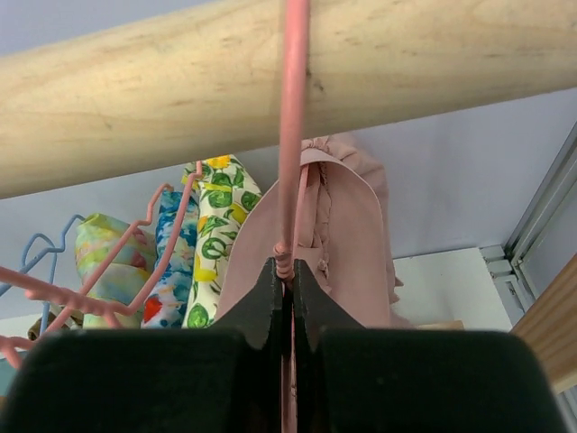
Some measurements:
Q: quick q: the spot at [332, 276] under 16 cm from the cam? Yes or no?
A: No.
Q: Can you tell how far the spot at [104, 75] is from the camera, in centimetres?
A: Maybe 7.7 cm.
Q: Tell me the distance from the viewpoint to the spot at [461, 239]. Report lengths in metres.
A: Depth: 0.614 m.
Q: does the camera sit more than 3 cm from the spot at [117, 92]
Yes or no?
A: Yes.
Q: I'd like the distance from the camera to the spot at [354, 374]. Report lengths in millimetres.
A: Estimated at 31 mm.
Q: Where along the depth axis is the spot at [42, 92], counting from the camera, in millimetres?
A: Estimated at 79 mm.
